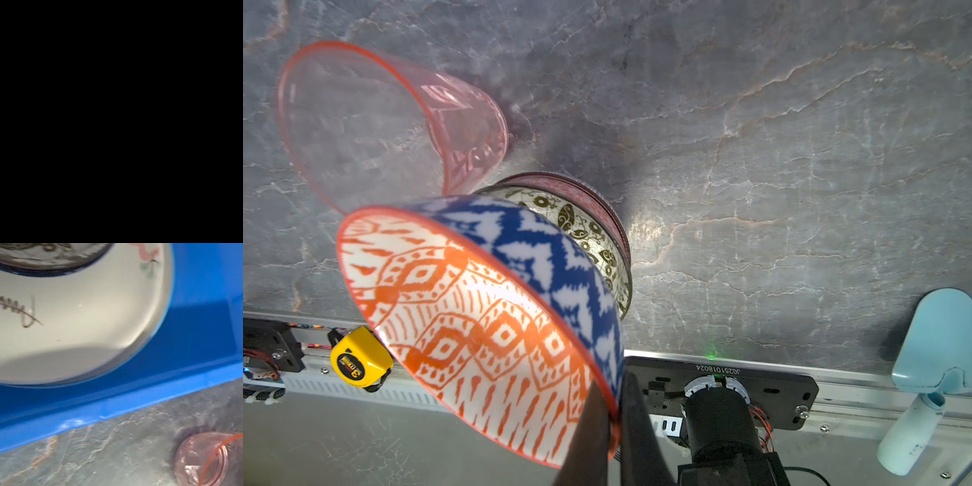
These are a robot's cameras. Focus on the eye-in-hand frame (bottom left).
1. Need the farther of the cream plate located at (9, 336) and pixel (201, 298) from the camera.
pixel (201, 298)
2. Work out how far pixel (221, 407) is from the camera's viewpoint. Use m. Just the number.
0.318
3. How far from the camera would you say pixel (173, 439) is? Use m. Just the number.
0.308
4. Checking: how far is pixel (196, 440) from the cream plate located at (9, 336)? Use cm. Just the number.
17.8
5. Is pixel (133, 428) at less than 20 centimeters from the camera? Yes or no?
No.
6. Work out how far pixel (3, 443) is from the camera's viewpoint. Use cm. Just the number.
19.2
